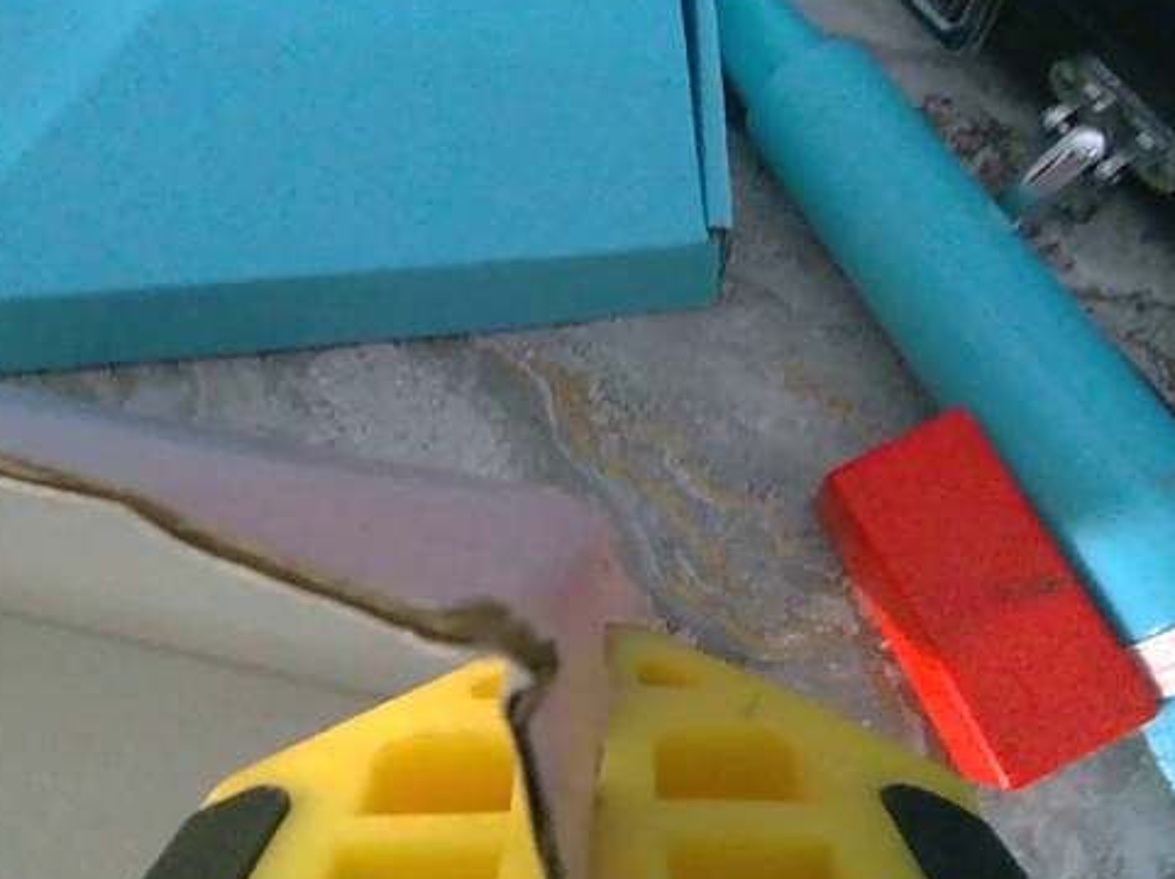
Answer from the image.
> Which is the smaller physical object here, the red block at (978, 592) or the closed blue box at (301, 79)?
the red block
> Which side of the closed blue box at (301, 79) is the red block at (978, 592) on in the image, left or right?
right
> To reach the closed blue box at (301, 79), which way would the teal cylinder at (961, 347) need to slide across the image, right or left?
left
> in the picture, is the red block at (978, 592) down or up relative to the closed blue box at (301, 79)?
down
> To get to the red block at (978, 592), what vertical direction in the photo does the teal cylinder at (961, 347) need to move in?
down
